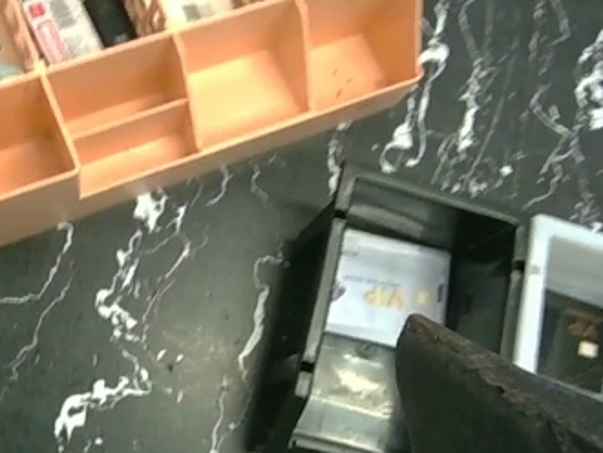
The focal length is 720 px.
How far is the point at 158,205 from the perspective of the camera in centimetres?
47.1

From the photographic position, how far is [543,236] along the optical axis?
0.445 meters

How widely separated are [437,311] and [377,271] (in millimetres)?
48

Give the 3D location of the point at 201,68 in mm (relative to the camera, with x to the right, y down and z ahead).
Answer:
(-66, -104, 469)

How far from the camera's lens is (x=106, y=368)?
0.434 m

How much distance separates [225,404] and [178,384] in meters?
0.032

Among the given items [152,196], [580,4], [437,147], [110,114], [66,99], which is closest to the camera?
[66,99]

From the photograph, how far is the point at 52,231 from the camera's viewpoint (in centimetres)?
44.7

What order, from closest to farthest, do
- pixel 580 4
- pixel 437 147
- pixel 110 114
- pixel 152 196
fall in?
1. pixel 110 114
2. pixel 152 196
3. pixel 437 147
4. pixel 580 4

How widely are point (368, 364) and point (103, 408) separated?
0.568 feet

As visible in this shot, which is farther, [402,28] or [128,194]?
[402,28]

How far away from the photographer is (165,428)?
43.4 cm

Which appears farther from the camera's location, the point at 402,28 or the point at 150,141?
the point at 402,28

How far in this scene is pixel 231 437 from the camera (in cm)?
44.3

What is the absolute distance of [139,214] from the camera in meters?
0.466

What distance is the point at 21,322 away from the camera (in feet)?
1.402

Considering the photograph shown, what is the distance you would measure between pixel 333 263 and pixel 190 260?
4.20 inches

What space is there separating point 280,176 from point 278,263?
6.2 cm

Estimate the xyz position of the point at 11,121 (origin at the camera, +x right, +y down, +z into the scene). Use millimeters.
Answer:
(-171, -62, 405)

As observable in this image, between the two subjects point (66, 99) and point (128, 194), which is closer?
point (66, 99)

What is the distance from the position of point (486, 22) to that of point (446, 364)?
0.502 meters

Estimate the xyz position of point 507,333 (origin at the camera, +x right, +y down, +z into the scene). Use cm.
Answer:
(11.4, 6.1, 42.6)

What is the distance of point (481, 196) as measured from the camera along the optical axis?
1.756 ft
